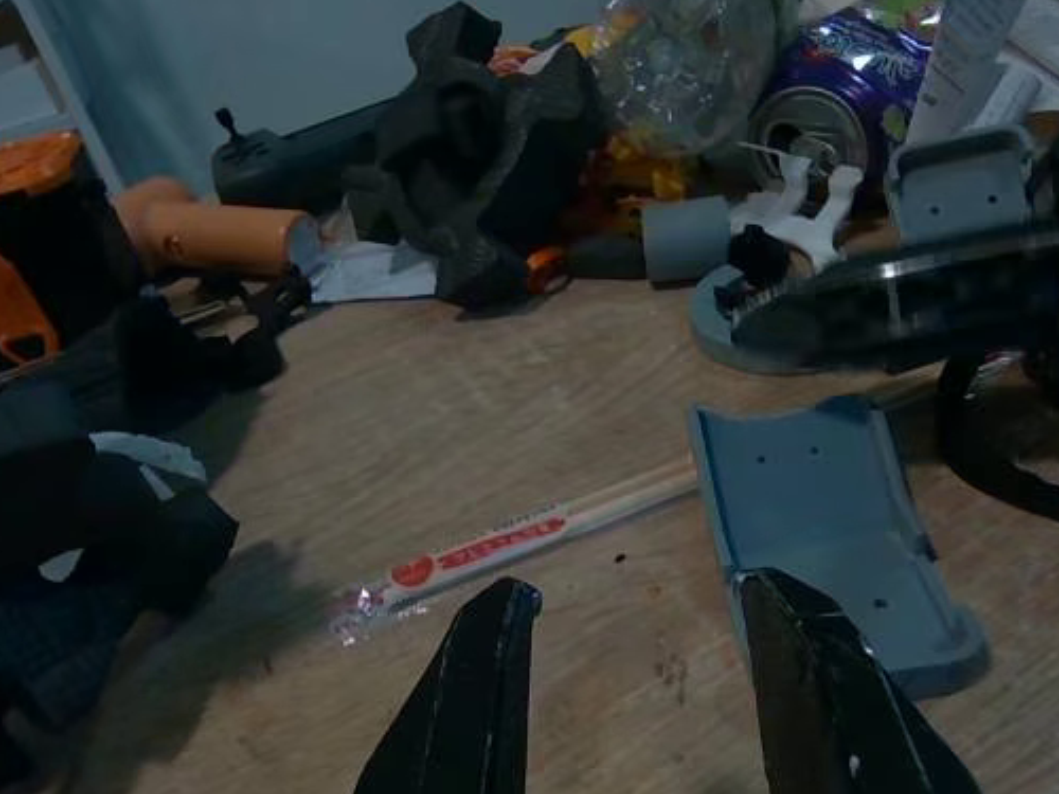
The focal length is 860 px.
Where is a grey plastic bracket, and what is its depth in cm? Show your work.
Position in the image: (805, 485)
Endpoints: (724, 575), (919, 525)
Span in the image = sqrt((919 - 724)^2 + (575 - 525)^2) = 201 px
True span ≈ 4.7 cm
Distance = focal length * true span / span in the image = 860 * 4.7 / 201 = 20.1 cm
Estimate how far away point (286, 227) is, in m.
0.377
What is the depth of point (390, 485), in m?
0.264
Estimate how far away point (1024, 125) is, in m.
0.319
